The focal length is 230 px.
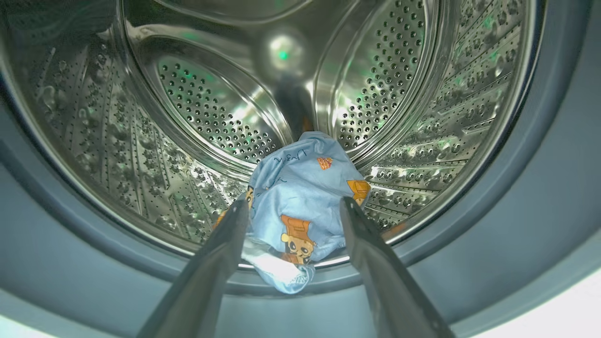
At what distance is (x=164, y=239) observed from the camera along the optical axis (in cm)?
21.7

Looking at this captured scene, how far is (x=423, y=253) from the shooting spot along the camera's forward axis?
18.3 centimetres

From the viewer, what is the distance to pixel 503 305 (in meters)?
0.12

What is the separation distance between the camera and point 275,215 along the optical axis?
0.21m

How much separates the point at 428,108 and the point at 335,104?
0.16m

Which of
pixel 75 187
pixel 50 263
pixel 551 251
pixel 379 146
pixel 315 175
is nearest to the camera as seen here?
pixel 551 251

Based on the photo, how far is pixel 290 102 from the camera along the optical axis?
431 mm

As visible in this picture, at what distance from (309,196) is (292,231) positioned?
3.5 cm

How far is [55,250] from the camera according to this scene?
137 mm

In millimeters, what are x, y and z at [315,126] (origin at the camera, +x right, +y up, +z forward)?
(34, 72, 449)

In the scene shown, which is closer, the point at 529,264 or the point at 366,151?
the point at 529,264

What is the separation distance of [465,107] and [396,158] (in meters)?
0.14

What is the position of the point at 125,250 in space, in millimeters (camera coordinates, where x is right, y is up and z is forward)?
(-139, -70, 181)

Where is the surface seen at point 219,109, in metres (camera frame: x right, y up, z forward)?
(-0.152, 0.105, 0.442)

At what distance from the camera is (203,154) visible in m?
0.47

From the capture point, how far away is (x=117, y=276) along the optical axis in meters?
0.16

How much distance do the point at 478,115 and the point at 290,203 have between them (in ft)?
0.93

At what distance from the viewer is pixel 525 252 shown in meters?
0.12

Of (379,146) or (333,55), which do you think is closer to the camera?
(333,55)

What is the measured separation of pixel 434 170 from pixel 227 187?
1.187ft

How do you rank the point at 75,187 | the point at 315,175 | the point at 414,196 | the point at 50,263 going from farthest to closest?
the point at 414,196, the point at 315,175, the point at 75,187, the point at 50,263

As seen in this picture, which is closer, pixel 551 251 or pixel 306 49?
pixel 551 251

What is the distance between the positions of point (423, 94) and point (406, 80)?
0.127 ft
